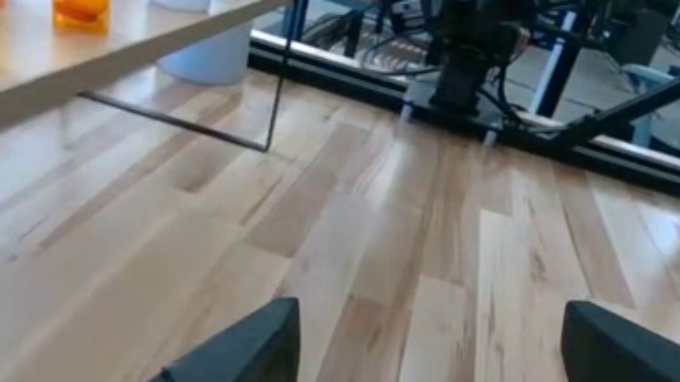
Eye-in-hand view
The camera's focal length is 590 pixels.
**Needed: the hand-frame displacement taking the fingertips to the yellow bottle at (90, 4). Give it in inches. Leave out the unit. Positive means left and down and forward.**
(+5, -2, +7)

